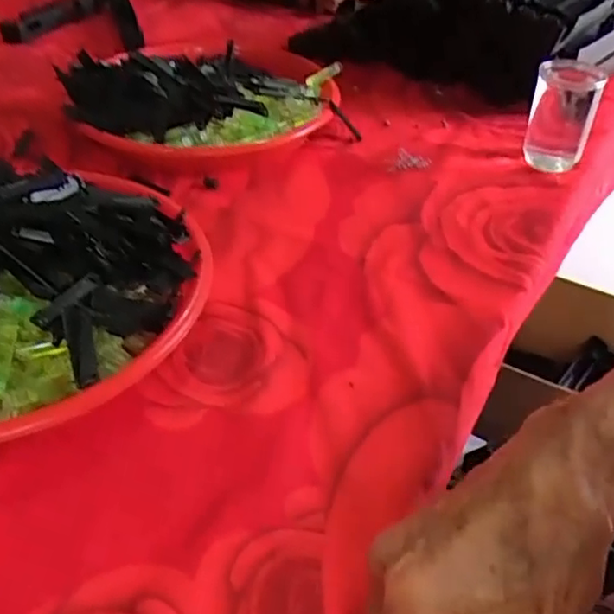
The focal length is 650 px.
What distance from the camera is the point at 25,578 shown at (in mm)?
287

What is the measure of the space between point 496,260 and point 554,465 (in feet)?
0.855

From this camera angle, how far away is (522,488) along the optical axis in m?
0.230

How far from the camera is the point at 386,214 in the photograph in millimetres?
511

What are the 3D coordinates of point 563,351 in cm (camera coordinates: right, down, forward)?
(41.2, 7.2, 104.3)

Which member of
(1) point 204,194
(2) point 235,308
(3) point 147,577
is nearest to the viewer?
(3) point 147,577

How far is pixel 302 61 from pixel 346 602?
1.732 feet

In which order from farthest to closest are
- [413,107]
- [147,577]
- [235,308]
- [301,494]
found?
[413,107]
[235,308]
[301,494]
[147,577]

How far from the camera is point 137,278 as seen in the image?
1.307ft

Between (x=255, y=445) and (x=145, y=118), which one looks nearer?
(x=255, y=445)

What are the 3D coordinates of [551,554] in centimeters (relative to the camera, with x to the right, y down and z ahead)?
(8.2, 8.3, 21.7)

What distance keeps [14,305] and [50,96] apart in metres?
0.384

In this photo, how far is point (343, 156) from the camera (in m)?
0.579

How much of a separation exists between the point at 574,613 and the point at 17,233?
0.337 m

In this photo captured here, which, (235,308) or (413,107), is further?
(413,107)

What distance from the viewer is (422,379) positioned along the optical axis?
0.377 metres

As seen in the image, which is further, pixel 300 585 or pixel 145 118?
pixel 145 118

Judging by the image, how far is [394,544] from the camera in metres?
0.241

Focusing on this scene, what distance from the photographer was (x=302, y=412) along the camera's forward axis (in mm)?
357

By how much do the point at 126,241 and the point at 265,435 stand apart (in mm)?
157

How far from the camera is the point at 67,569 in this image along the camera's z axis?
29.3cm

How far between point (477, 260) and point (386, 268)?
0.070 m

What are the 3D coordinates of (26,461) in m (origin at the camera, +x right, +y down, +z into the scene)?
(-0.144, 0.079, 0.333)
